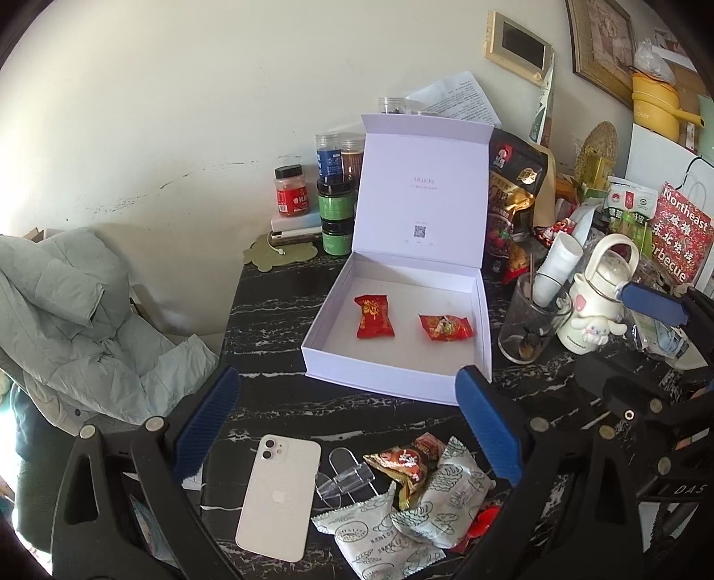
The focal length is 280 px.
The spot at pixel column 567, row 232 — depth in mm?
392 mm
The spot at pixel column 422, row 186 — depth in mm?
431 mm
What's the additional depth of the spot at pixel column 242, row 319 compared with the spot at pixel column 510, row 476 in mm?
378 mm
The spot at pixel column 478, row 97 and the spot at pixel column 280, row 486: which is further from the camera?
the spot at pixel column 478, row 97
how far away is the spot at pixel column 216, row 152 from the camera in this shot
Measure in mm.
519 mm
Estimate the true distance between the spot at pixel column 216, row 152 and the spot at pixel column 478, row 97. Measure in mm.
617 mm
